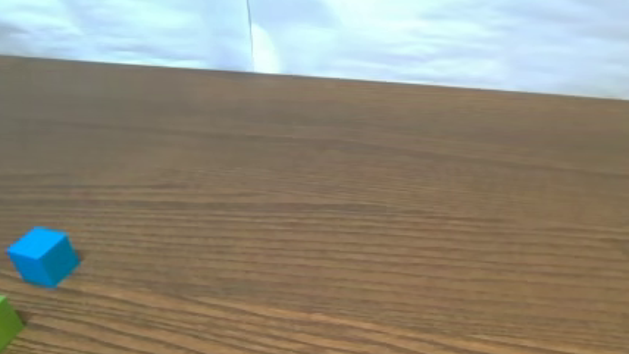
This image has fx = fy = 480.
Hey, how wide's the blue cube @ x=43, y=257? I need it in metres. 0.04 metres
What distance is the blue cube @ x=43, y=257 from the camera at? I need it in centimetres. 30 centimetres
